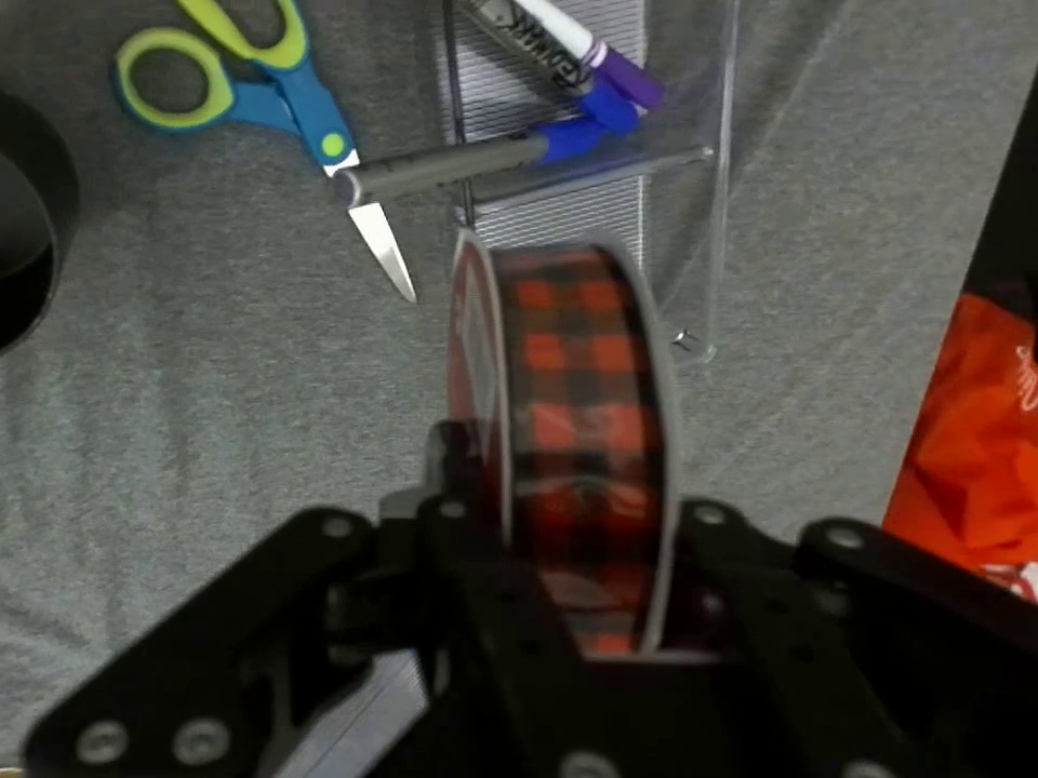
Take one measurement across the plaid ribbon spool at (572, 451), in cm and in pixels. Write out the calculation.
Physical span ≈ 3.1 cm
Edge pixels: (485, 461), (663, 442)
Span in the image = √((663 − 485)² + (461 − 442)²) = 179 px
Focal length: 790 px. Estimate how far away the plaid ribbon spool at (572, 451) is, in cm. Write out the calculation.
Depth = focal length × physical span / span in the image = 790 × 3.1 / 179 = 13.7 cm
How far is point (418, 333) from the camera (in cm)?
42.9
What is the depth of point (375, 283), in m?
0.409
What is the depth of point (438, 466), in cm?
15.4
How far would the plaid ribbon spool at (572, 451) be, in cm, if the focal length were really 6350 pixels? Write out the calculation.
Depth = focal length × physical span / span in the image = 6350 × 3.1 / 179 = 110.0 cm
